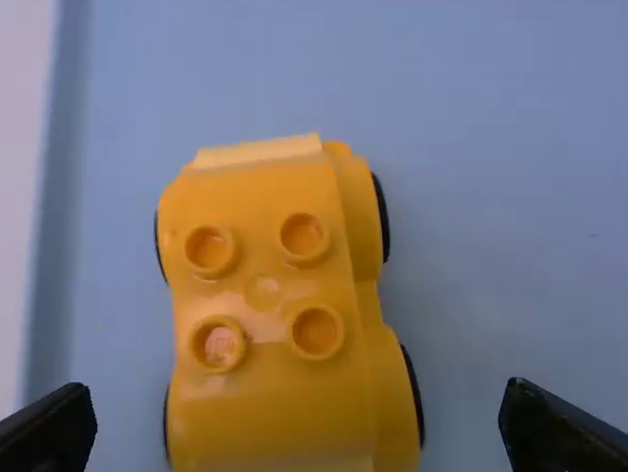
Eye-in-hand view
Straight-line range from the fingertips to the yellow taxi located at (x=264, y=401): 2 cm.
